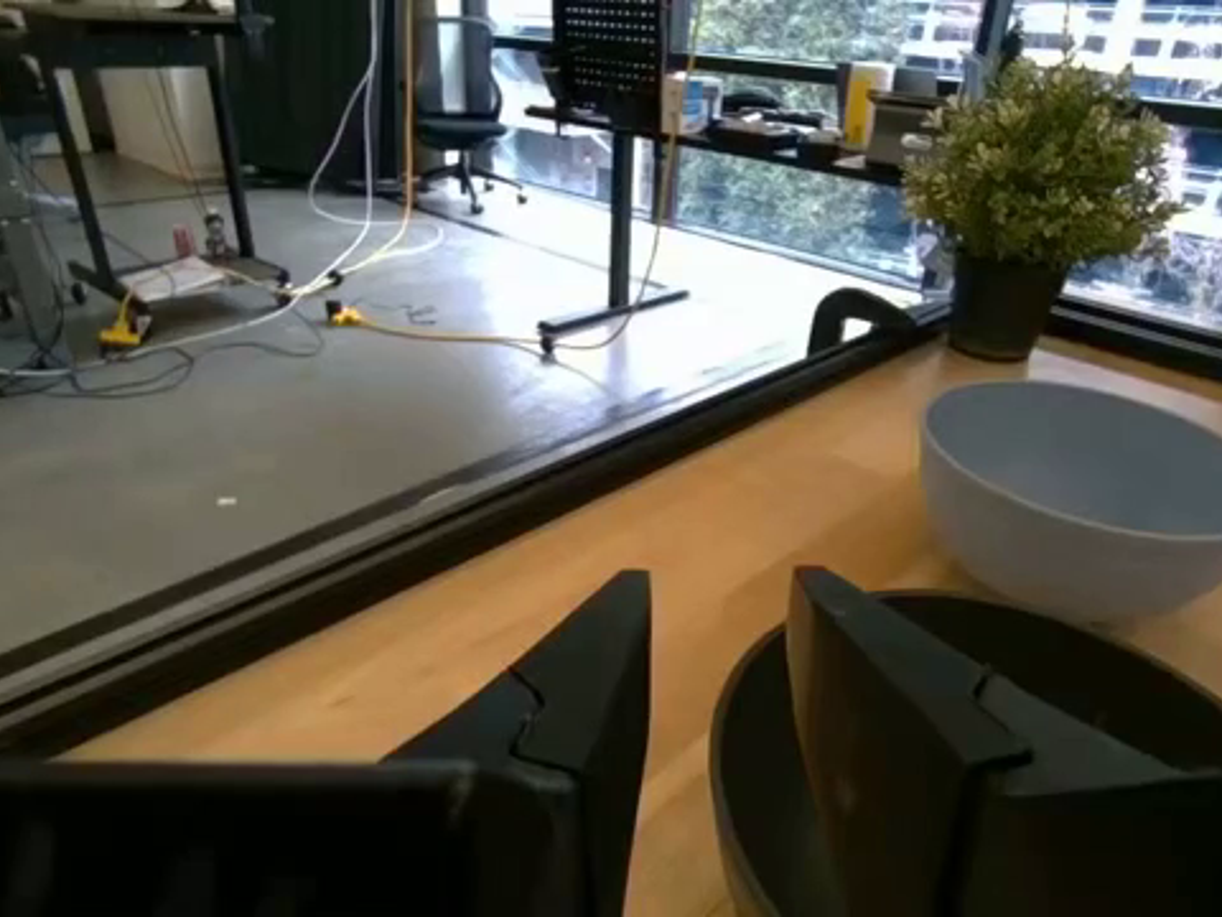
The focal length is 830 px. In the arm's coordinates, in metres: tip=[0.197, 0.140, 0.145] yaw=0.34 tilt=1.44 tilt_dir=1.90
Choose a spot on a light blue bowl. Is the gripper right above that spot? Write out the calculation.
Light blue bowl: pixel (1169, 513)
Where the gripper would land: below the picture
Offset right in the picture ~ 0.258 m
Offset up in the picture ~ 0.264 m
Picture right, in the arm's axes = (cos(yaw), sin(yaw)) = (cos(0.34), sin(0.34)) = (0.943, 0.333)
Picture up, in the arm's axes = (-sin(yaw), cos(yaw)) = (-0.333, 0.943)
Move = offset right * picture right + offset up * picture up = 0.258 * (0.943, 0.333) + 0.264 * (-0.333, 0.943) = (0.155, 0.335) m
New position = tip + move = (0.197, 0.140) + (0.155, 0.335) = (0.352, 0.475) m
Distance to move = sqrt(0.155**2 + 0.335**2) = 0.369 m
Lined up (within 0.02 m)? 0.369 >= 0.02, so no
